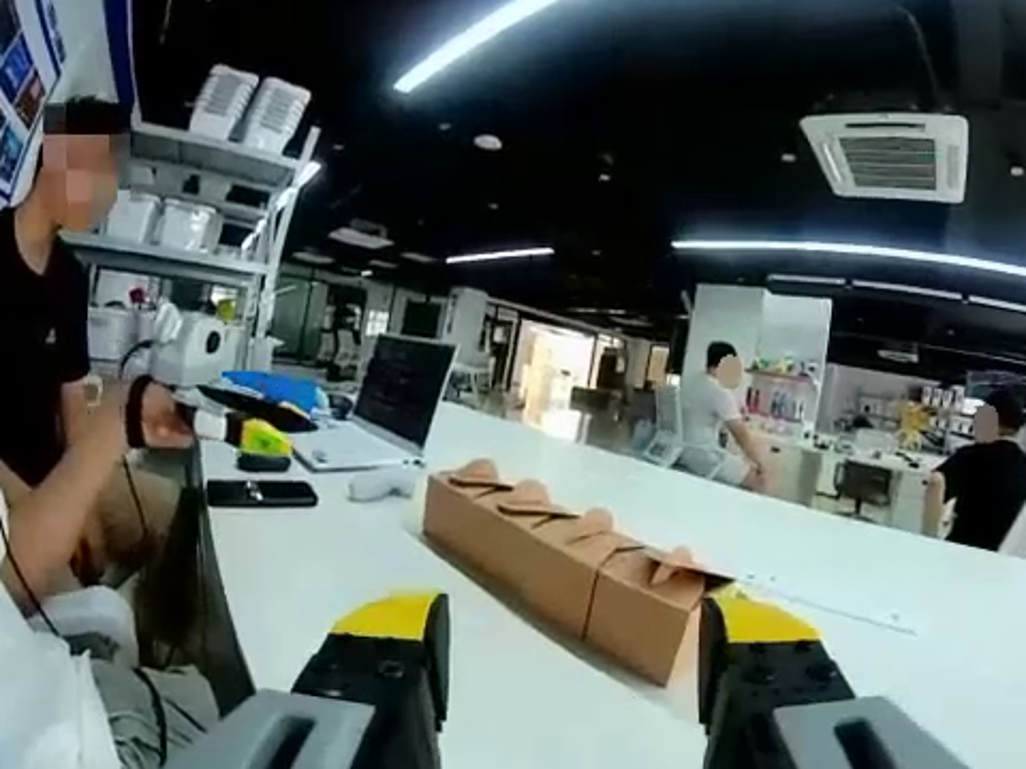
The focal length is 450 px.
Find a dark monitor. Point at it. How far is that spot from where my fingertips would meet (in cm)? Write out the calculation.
Where the fingertips would meet: pixel (611, 574), depth ≈ 12.8 cm
Dark monitor: pixel (407, 368), depth ≈ 97.7 cm
Ahead = object depth - fingertip depth = 97.7 - 12.8 = 84.9 cm
Right of the fingertips ≈ -39.2 cm
Down from the fingertips ≈ -10.8 cm
Total distance = √(ahead² + right² + down²) = √(84.9² + (-39.2)² + (-10.8)²) = 94.1 cm
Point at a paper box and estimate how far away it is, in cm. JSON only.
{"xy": [644, 611], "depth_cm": 33.9}
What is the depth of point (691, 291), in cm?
539.2
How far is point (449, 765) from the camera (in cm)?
20.0
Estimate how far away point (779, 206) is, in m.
3.118
